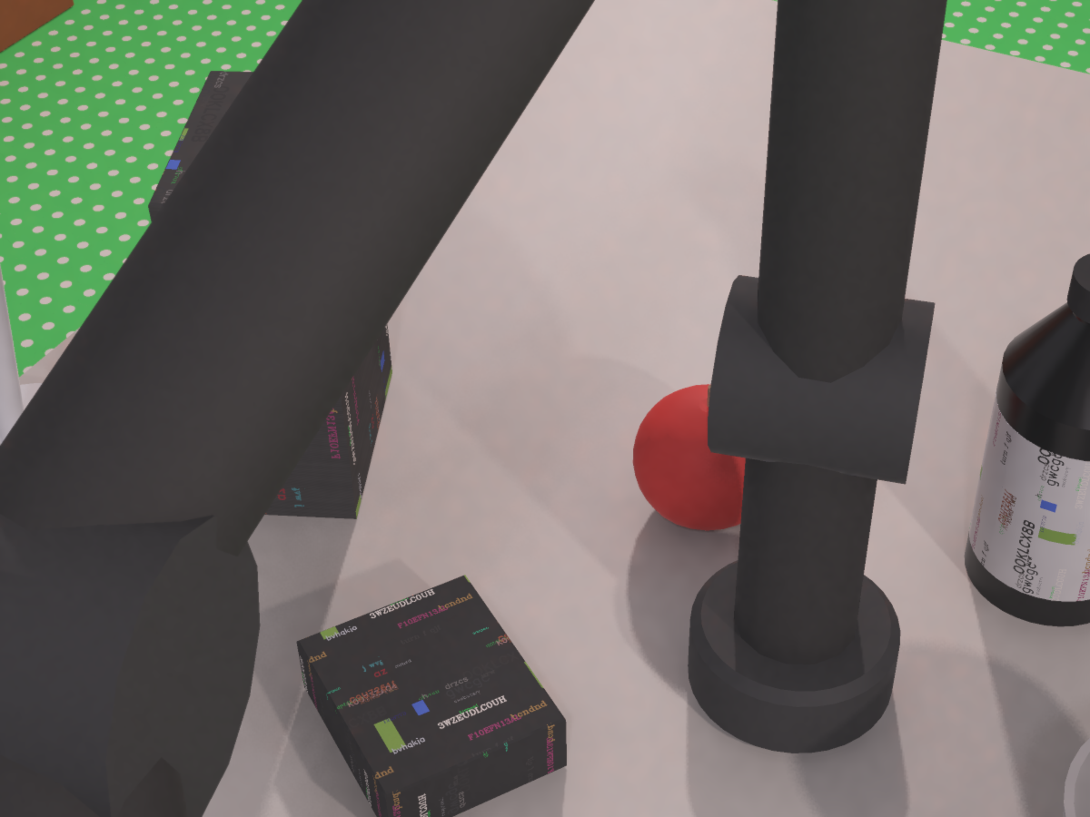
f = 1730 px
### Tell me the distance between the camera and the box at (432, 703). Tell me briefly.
I'd estimate 0.640 meters.

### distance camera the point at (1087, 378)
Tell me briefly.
Around 0.630 meters.

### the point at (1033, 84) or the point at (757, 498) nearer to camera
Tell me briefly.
The point at (757, 498) sits closer.

